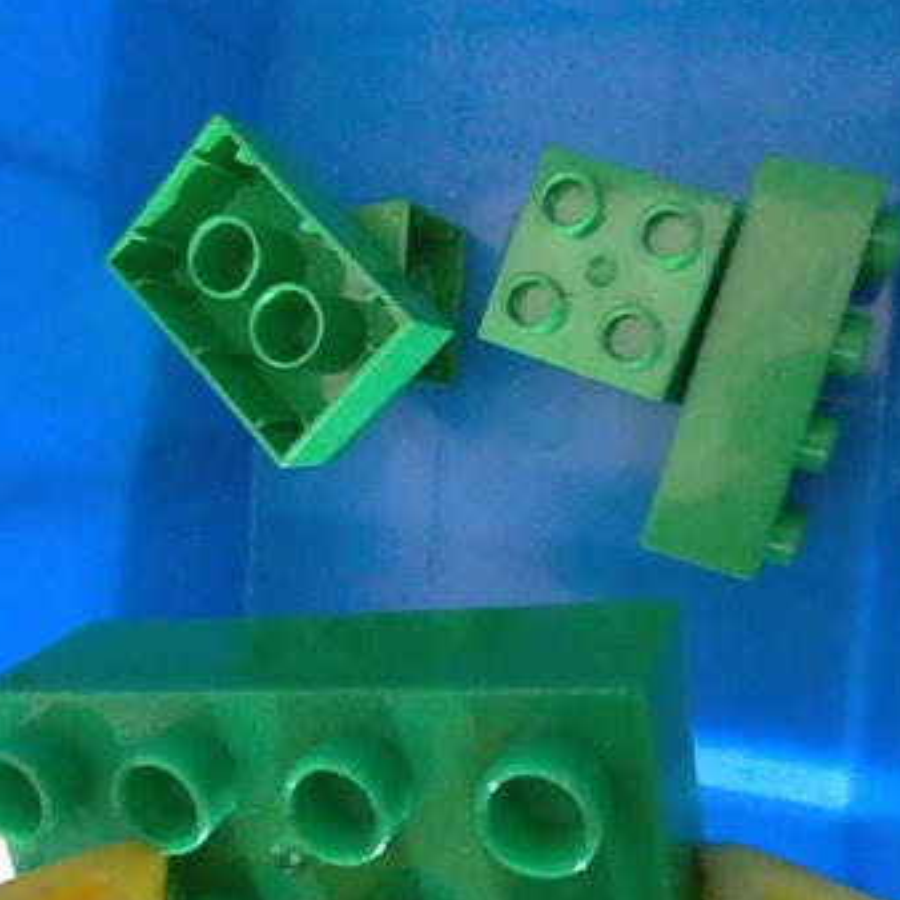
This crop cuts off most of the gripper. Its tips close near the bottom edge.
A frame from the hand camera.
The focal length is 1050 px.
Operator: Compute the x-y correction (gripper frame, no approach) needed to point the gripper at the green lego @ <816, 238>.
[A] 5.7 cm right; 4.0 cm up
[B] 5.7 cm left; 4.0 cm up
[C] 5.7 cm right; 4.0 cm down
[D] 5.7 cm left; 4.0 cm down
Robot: A
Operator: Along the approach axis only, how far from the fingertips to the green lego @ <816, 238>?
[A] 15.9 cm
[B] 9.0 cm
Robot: B
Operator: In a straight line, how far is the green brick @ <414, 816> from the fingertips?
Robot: 1.4 cm.
